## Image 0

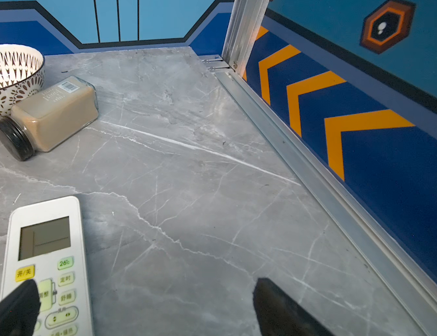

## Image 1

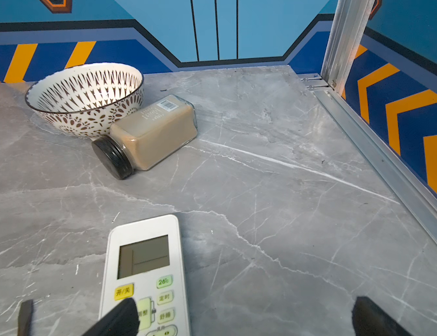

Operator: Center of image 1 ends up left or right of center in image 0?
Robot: left
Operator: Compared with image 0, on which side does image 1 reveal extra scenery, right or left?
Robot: left
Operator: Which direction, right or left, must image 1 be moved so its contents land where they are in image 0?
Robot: left
